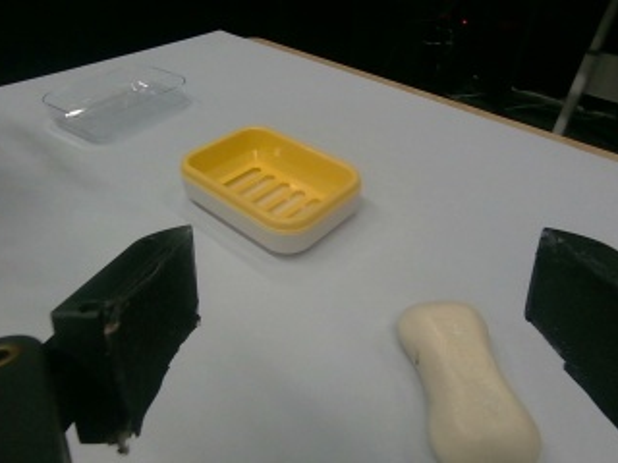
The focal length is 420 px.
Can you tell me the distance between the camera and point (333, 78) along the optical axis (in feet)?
1.850

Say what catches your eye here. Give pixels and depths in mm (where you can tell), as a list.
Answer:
- yellow soap dish (271, 186): 352 mm
- clear lid (116, 99)

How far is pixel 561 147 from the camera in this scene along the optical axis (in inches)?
16.98

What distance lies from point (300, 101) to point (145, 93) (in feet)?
0.611

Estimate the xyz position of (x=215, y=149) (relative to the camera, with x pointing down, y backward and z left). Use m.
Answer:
(-0.068, -0.352, 0.078)

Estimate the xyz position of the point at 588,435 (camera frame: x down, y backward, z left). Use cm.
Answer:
(10.5, -21.0, -14.3)

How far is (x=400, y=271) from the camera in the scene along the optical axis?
0.295 metres

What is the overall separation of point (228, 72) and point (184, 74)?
2.31 inches

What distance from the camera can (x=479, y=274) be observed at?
29.4 centimetres

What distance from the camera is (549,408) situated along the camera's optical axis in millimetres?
220

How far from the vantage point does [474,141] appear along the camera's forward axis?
43.6 centimetres

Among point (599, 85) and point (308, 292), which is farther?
point (599, 85)

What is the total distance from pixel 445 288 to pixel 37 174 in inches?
14.08

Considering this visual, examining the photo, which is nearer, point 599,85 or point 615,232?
point 615,232

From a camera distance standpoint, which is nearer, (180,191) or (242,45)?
(180,191)

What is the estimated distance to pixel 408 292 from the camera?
0.280 metres

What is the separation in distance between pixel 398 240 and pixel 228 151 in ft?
0.532

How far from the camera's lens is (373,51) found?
1.669 metres
